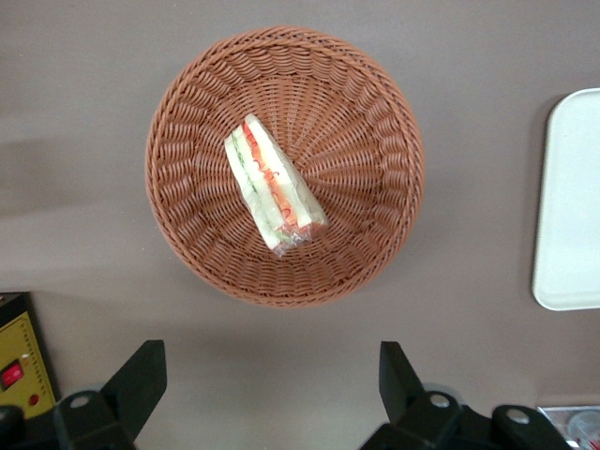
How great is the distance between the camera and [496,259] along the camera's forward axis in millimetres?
454

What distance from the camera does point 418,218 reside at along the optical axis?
442mm

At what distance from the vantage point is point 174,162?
40.2 centimetres

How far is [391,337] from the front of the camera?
0.490m

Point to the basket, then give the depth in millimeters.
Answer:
[375, 112], 378 millimeters

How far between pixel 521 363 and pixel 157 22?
2.036 feet

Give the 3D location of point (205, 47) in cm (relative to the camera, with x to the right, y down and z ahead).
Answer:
(-10.5, -19.9, 39.4)

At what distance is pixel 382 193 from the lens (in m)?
0.418

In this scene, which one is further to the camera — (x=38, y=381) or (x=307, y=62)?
(x=38, y=381)

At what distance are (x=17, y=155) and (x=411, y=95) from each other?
46.9 cm

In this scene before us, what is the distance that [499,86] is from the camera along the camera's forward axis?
0.396m

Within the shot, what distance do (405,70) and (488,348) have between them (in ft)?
1.230

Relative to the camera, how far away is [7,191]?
17.68 inches

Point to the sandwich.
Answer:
(273, 183)

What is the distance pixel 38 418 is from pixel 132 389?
0.082ft

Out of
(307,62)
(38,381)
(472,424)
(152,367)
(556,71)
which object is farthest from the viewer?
(38,381)

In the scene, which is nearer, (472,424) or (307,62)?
(472,424)

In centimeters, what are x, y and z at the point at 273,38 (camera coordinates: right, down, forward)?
(-2.7, -17.8, 33.7)

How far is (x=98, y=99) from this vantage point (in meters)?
0.414
